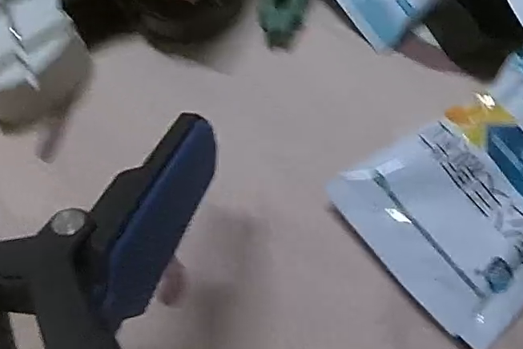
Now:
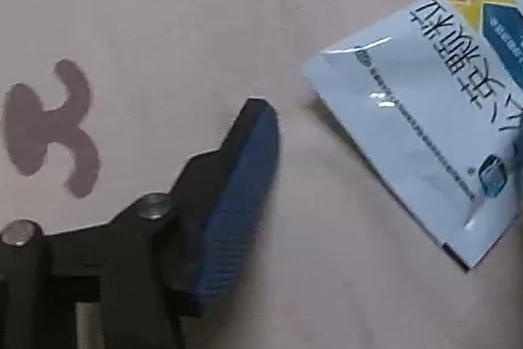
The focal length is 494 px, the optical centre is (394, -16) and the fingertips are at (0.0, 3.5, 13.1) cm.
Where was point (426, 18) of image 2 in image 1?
[434, 142]
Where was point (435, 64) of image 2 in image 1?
[443, 181]
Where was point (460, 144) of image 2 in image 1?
[467, 250]
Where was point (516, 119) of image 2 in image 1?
[518, 224]
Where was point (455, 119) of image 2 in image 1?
[462, 228]
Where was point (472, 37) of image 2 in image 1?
[477, 154]
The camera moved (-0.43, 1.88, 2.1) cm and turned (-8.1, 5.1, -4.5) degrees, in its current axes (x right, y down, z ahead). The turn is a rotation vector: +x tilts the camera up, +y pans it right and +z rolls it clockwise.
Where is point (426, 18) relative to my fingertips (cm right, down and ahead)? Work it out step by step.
Match in image 1: (434, 142)
Lens distortion: too large to triangulate
Depth by eye ≈ 13.6 cm
Right of the camera = (x - centre x) · depth / focal length = (426 - 394) · 13.6 / 494 = 0.9 cm
Down from the camera = (y - centre y) · depth / focal length = (18 - (-16)) · 13.6 / 494 = 0.9 cm
Offset = (right, down, depth) - fingertips = (0.9, 0.9, 13.6) - (0.0, 3.5, 13.1) = (0.9, -2.6, 0.5) cm
Between the fingers? no
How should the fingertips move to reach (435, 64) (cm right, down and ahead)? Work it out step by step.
Match in image 1: (443, 181)
Lens distortion: too large to triangulate
Depth by eye ≈ 13.2 cm
Right of the camera = (x - centre x) · depth / focal length = (435 - 394) · 13.2 / 494 = 1.1 cm
Down from the camera = (y - centre y) · depth / focal length = (64 - (-16)) · 13.2 / 494 = 2.1 cm
Offset = (right, down, depth) - fingertips = (1.1, 2.1, 13.2) - (0.0, 3.5, 13.1) = (1.1, -1.4, 0.1) cm
Between the fingers? maybe
